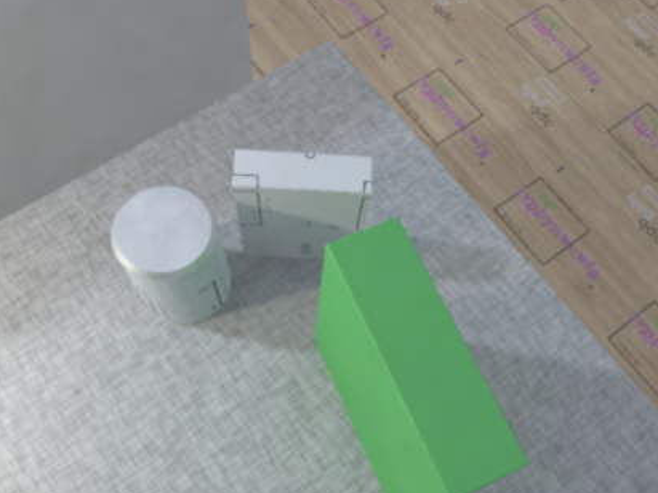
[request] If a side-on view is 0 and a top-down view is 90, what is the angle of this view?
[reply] about 66 degrees
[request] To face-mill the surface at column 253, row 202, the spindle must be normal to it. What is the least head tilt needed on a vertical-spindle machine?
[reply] about 90 degrees
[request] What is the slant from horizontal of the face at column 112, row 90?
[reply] about 90 degrees
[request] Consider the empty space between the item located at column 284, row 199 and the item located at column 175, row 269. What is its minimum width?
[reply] about 2 centimeters
